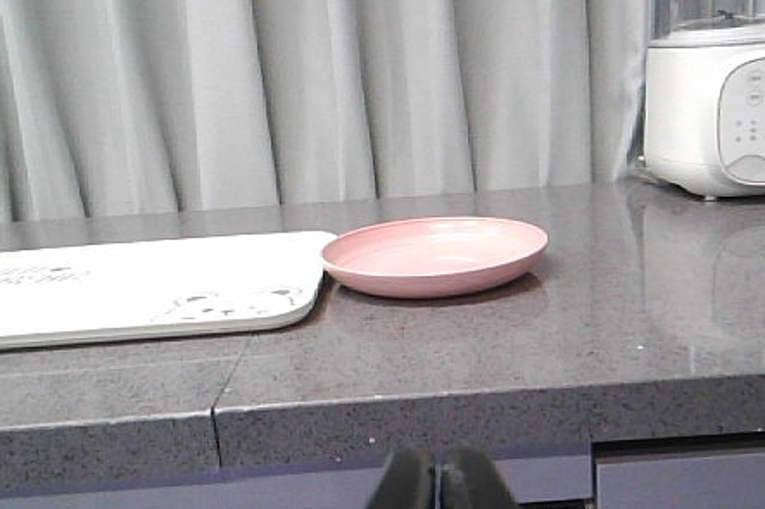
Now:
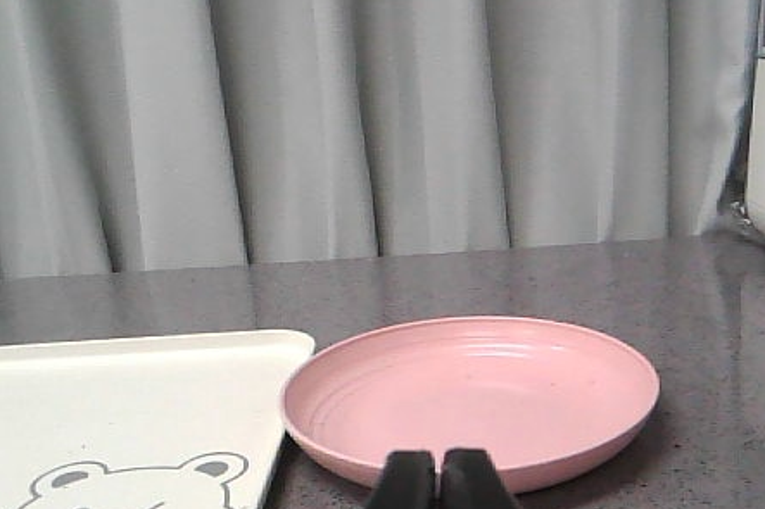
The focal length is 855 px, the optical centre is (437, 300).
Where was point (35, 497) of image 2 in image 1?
[178, 305]
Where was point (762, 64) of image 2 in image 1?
[650, 52]
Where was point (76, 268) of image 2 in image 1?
[153, 209]
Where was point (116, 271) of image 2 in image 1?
[182, 211]
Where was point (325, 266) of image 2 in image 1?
[337, 205]
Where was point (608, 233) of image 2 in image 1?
[547, 180]
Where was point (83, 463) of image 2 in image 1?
[202, 292]
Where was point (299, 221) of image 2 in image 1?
[318, 173]
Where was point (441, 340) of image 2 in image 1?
[419, 232]
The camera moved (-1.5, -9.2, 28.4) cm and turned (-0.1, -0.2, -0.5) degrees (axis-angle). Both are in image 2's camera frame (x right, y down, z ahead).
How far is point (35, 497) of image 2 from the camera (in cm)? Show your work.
In image 1: (178, 305)
Lens distortion: small
With the camera's turn undone = (178, 305) rotated by (0.1, 0.2, 0.5) degrees = (181, 301)
Parallax in y = 301 - 497 = -196 px
Pixels from centre = 301 - 300 = 1 px
Depth = (focal length · move down - pixels from centre · move ahead) / parallax = (855 · (-9.2) - 1 · 28.4) / (-196) = (-7866 - 28.4) / (-196) = -7894.4 / (-196) = 40.3 cm
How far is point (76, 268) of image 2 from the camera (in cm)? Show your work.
In image 1: (153, 209)
Lens distortion: small
With the camera's turn undone = (153, 209) rotated by (0.1, 0.2, 0.5) degrees = (157, 205)
Parallax in x = 157 - 76 = 81 px
Pixels from centre = 157 - 437 = -280 px
Depth = (focal length · move right - pixels from centre · move ahead) / parallax = (855 · (-1.5) - (-280) · 28.4) / 81 = (-1282.5 - (-7952)) / 81 = 6669.5 / 81 = 82.3 cm
